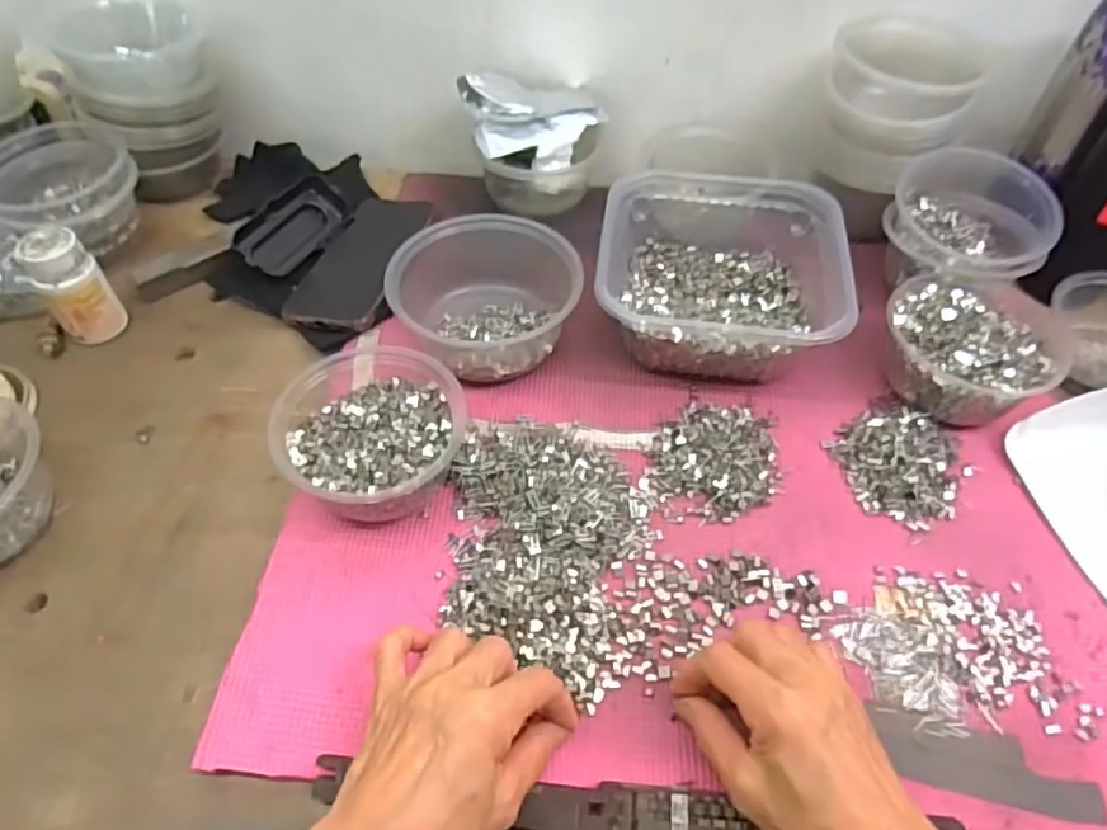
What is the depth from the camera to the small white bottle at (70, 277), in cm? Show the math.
Opposite edges: (27, 232), (113, 338)
Actual size parallel to the image plane ≈ 10.3 cm
Size in pixels = √((113 − 27)² + (338 − 232)²) = 136 px
Focal length ≈ 730 px
Depth = focal length × actual size ÷ size in pixels = 730 × 10.3 ÷ 136 = 55.3 cm
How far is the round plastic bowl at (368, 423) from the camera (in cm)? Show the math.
Opposite edges: (267, 430), (465, 430)
Actual size parallel to the image plane ≈ 12.7 cm
Size in pixels = 465 − 267 = 198 px
Depth = focal length × actual size ÷ size in pixels = 730 × 12.7 ÷ 198 = 46.8 cm
